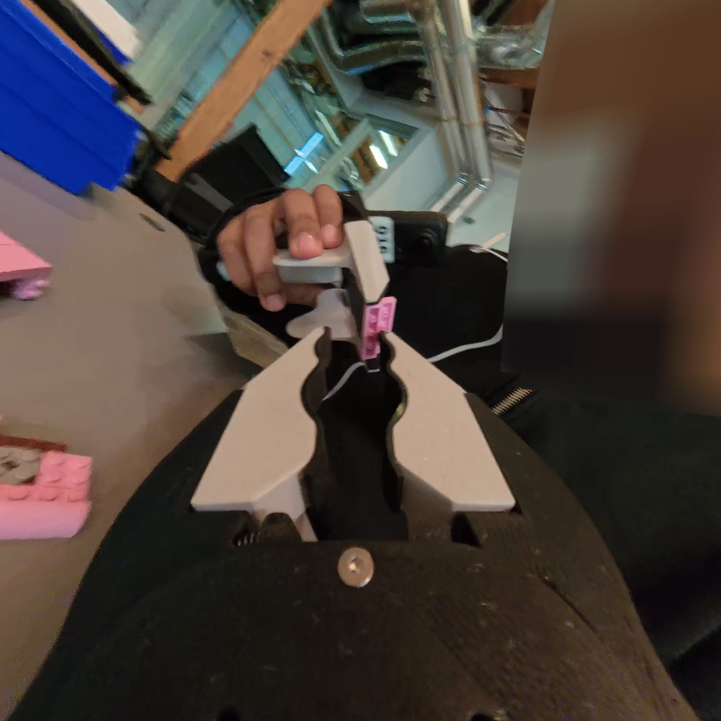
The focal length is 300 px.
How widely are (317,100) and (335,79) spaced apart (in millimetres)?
1408

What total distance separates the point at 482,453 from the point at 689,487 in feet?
0.75

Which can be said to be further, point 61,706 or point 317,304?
point 317,304

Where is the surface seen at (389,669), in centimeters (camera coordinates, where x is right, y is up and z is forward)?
(0.4, -4.1, 4.0)

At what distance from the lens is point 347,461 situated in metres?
0.26

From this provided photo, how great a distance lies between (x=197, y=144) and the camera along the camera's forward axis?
7.257ft

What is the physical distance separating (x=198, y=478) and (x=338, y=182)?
5213 millimetres

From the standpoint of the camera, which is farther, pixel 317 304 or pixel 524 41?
pixel 524 41

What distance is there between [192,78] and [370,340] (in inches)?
237.47

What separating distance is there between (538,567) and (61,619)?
14.3 cm

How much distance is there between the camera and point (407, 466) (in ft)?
0.23

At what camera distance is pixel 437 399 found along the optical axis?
9.1 cm

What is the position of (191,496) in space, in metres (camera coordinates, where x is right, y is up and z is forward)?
(-0.036, -0.029, 0.065)

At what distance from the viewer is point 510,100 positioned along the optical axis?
2.77 m

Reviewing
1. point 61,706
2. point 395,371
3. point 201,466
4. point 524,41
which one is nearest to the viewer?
point 61,706

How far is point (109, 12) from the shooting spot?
1645 millimetres

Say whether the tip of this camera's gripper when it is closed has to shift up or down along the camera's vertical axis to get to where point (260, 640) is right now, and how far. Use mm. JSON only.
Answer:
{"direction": "down", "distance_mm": 54}

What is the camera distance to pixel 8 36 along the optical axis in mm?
236

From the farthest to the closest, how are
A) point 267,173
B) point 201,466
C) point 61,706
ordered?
point 267,173 > point 201,466 > point 61,706

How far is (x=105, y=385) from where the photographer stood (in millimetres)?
176

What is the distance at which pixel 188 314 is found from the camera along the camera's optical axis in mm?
321

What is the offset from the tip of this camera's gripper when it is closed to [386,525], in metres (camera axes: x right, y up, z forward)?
(0.019, -0.140, 0.077)

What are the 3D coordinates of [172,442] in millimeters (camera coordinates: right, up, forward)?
(-114, -49, 182)

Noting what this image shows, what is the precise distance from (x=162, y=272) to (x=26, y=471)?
0.29 m

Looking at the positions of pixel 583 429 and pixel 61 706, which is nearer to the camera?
pixel 61 706

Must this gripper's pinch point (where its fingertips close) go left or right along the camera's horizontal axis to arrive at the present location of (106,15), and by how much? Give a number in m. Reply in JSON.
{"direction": "left", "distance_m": 1.368}

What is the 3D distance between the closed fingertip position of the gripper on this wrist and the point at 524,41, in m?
2.73
